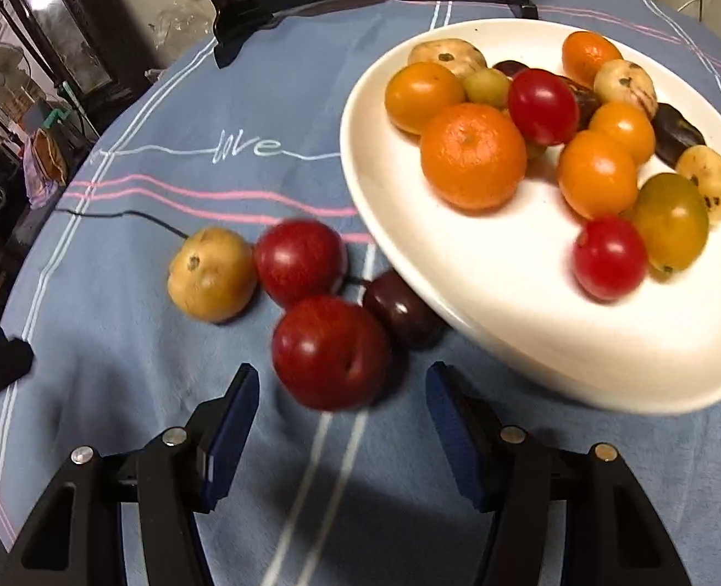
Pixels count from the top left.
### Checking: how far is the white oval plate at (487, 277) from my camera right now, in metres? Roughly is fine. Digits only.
0.12

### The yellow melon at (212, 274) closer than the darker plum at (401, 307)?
No.

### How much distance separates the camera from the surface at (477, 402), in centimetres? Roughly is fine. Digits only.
9

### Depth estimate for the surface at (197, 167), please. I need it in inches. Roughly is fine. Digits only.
8

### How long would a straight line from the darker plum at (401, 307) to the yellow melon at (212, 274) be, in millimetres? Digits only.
81

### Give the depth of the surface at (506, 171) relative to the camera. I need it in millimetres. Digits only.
114

